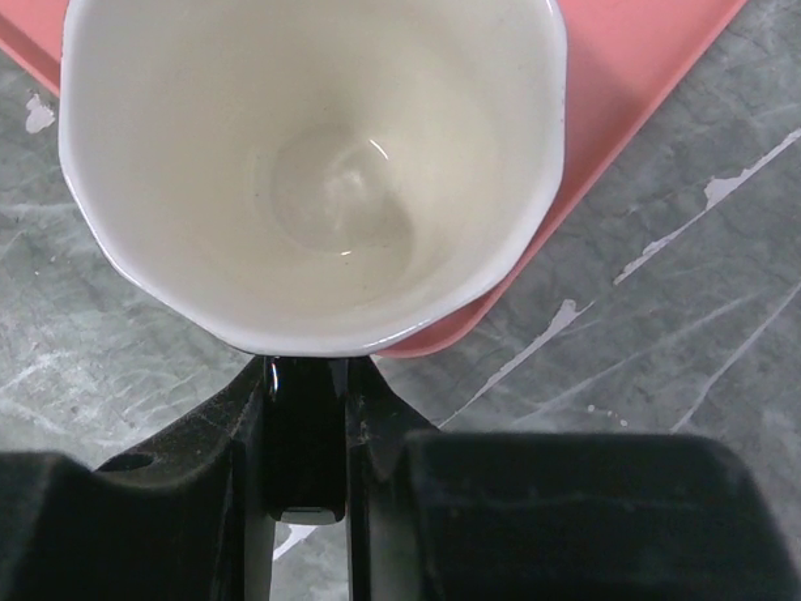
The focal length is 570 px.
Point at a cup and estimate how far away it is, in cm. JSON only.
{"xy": [310, 116], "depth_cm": 14.8}
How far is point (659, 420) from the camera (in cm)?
20.7
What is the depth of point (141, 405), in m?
0.206
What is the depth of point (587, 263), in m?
0.207
